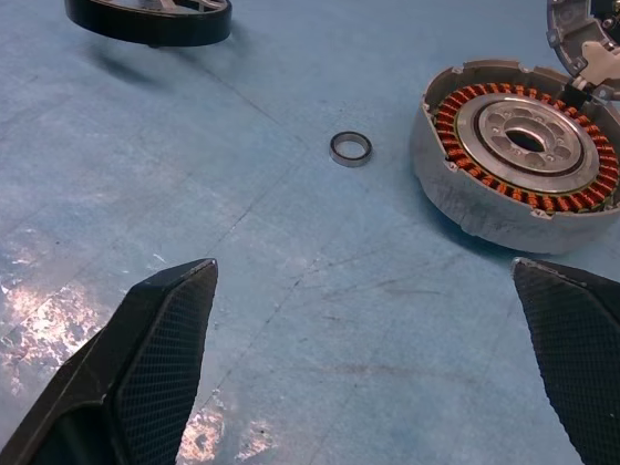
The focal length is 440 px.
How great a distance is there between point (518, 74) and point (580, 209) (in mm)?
84

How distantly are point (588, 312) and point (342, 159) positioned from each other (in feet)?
0.45

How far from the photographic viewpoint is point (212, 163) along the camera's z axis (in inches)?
7.66

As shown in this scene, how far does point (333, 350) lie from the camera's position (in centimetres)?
15.2

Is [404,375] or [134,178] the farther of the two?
[134,178]

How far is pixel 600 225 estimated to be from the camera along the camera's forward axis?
0.571 feet

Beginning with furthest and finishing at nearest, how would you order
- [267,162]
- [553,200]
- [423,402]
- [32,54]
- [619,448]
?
1. [32,54]
2. [267,162]
3. [553,200]
4. [423,402]
5. [619,448]

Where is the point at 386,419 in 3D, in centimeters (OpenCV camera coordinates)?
(2.5, 6.0, 14.2)

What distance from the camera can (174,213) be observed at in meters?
0.18

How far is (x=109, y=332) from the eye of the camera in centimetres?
6.9

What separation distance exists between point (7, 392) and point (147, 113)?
0.13 metres

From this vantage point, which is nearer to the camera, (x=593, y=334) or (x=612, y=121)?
(x=593, y=334)

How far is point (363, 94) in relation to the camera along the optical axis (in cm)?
23.8

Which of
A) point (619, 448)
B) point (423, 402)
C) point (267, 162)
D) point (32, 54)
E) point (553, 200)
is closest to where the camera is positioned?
point (619, 448)

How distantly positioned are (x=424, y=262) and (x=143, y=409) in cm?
12.9

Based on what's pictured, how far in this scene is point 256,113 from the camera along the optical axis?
0.716 feet

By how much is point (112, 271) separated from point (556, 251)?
0.18 metres

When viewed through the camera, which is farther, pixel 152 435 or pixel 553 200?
pixel 553 200

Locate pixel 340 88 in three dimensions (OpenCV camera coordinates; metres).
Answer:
(0.017, -0.080, 0.240)

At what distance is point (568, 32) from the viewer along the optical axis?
0.21m

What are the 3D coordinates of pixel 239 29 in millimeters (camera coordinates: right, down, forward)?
(-43, -125, 266)

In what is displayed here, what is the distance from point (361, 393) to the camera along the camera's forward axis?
14.5cm

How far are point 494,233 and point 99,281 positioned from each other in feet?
0.50
